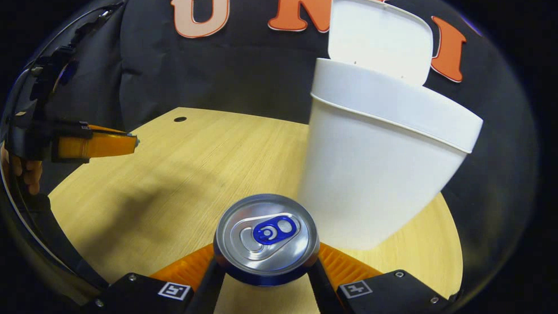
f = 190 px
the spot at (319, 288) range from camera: 8 centimeters.
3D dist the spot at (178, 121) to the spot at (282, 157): 40 centimeters.
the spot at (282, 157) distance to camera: 41 centimeters.
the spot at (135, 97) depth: 55 centimeters.
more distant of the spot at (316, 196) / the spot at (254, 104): The spot at (254, 104).
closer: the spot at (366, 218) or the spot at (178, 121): The spot at (366, 218).
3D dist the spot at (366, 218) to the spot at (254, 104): 55 centimeters.
